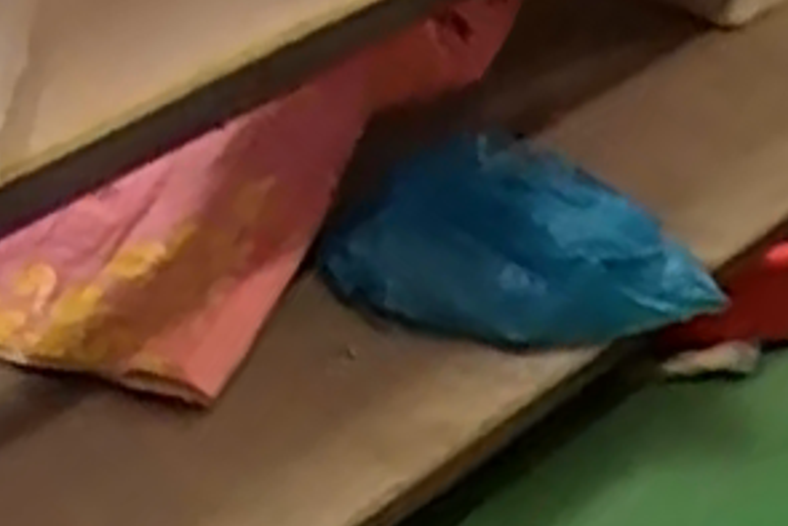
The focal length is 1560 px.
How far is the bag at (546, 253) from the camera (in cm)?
120.5
